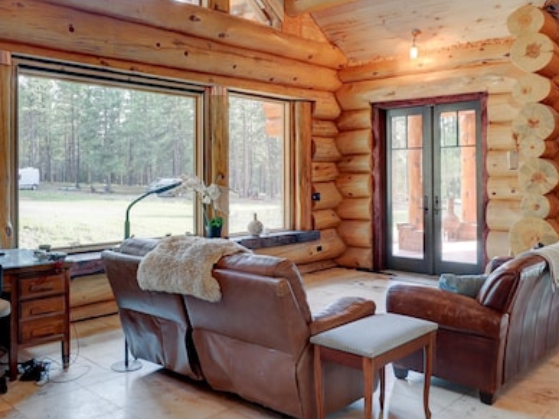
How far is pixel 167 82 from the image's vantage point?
18.7 ft

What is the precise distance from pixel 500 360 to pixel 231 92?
4.33m

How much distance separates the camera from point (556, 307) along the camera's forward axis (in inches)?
165

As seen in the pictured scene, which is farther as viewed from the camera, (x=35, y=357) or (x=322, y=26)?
(x=322, y=26)

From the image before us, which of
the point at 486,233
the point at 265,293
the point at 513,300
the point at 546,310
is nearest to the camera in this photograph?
the point at 265,293

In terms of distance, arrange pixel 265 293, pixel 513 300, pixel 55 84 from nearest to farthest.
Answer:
pixel 265 293
pixel 513 300
pixel 55 84

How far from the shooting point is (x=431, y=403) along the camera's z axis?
3.45m

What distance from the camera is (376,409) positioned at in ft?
11.0

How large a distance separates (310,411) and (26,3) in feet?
13.2

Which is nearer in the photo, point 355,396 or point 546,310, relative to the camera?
point 355,396

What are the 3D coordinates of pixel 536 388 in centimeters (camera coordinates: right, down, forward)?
(170, 118, 373)

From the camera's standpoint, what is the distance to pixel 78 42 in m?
4.75

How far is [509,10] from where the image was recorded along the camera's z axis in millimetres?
6135

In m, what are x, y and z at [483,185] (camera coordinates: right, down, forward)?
(2.54, -0.32, 6.79)

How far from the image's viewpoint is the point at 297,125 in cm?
736

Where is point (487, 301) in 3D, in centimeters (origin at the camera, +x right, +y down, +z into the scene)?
(127, 56, 339)

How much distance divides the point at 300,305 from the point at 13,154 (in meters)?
3.16

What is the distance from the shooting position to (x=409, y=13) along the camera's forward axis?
662 centimetres

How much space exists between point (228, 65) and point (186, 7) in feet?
2.77

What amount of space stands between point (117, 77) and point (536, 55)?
4.28m

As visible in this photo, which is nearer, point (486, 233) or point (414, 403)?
point (414, 403)

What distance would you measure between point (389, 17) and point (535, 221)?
3058 millimetres

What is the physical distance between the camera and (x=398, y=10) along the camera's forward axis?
664 centimetres
